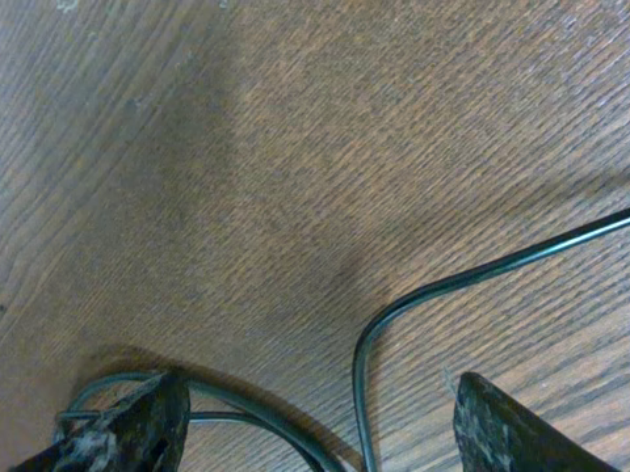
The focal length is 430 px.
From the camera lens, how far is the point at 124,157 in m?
0.156

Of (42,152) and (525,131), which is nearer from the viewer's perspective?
(525,131)

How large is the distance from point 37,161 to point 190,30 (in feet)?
0.292

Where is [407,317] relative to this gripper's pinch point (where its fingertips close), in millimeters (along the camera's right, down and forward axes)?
(25, -10, 31)

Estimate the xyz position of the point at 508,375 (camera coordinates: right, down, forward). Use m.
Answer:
(0.055, 0.039, 0.118)

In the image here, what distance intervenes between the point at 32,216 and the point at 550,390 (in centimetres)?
20.2

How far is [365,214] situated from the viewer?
12.5cm

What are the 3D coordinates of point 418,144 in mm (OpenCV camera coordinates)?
(28, -25, 116)

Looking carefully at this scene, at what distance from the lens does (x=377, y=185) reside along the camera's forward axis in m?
0.123

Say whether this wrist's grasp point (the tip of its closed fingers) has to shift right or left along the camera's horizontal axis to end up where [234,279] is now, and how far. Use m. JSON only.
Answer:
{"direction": "left", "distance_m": 0.030}

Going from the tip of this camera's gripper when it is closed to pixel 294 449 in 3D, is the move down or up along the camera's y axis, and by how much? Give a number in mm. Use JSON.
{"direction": "down", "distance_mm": 41}

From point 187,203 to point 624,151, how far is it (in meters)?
0.129

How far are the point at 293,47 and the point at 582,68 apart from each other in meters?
0.076

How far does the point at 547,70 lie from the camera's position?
10.2 cm

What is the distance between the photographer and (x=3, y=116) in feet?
0.580

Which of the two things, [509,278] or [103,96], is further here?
[103,96]

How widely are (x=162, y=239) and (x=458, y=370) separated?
0.361ft

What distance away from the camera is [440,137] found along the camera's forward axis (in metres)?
0.114

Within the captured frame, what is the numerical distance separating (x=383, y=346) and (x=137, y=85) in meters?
0.121

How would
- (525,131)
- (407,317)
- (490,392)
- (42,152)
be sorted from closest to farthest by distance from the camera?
(490,392) → (525,131) → (407,317) → (42,152)

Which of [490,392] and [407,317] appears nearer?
[490,392]

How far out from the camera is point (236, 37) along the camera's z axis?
131 mm

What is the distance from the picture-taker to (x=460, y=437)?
0.300ft

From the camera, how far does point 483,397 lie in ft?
0.257

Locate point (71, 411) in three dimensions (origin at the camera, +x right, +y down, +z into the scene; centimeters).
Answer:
(-11.0, 7.9, 19.4)

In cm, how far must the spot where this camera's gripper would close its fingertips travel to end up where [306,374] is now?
5.0

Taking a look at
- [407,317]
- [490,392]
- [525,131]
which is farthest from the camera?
[407,317]
